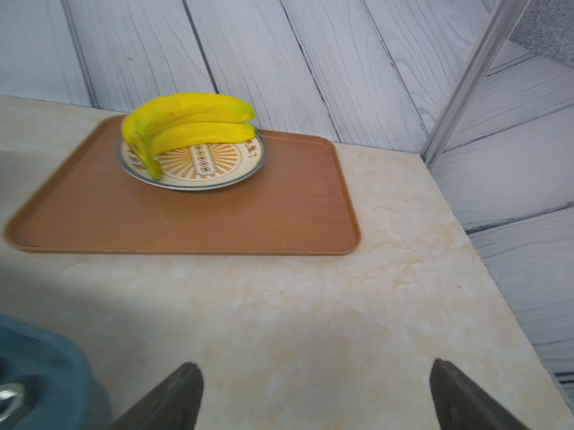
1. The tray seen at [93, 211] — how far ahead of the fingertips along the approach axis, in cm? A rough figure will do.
19 centimeters
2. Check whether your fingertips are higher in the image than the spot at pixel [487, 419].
yes
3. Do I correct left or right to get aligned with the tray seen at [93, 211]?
left
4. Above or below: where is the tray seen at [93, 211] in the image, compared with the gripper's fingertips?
above
